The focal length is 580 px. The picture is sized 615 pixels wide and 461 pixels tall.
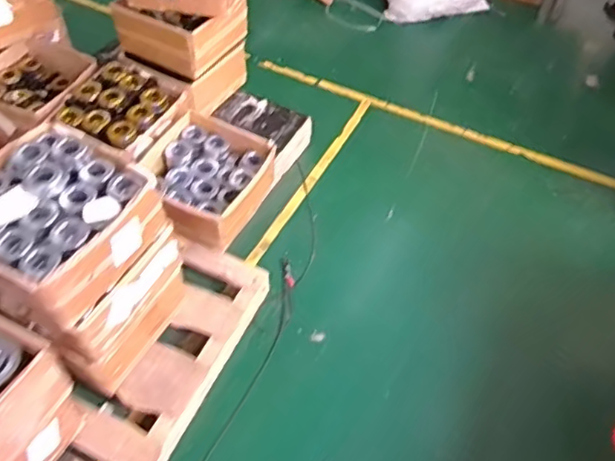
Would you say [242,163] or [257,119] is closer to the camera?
[242,163]

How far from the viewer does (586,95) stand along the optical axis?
2342mm

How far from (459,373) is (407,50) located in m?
1.47

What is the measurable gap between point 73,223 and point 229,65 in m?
0.98

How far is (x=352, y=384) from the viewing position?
1599 mm

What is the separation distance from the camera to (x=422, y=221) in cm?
192.3

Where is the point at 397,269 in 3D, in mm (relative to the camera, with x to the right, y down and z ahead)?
(289, 116, 1834)

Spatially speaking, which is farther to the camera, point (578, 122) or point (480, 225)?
point (578, 122)

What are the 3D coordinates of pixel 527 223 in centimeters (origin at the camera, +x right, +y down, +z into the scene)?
(75.4, -2.8, 194.1)

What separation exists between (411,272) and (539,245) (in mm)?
452

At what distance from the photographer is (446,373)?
161.3cm

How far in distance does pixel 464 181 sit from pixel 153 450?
129.1cm

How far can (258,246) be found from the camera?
1862 mm

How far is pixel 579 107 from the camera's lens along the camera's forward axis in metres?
2.27

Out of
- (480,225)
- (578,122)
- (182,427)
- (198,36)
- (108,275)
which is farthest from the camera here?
(578,122)

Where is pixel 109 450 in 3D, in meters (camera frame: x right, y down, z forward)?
(-0.443, 0.490, 1.423)

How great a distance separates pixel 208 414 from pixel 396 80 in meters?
1.50

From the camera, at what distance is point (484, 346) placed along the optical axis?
165.2cm

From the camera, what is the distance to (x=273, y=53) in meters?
2.45

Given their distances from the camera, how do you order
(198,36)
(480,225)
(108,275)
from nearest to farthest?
(108,275) → (198,36) → (480,225)

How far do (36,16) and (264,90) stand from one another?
2.749 feet

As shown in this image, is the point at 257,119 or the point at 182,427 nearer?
the point at 182,427

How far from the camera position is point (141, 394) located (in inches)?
59.24
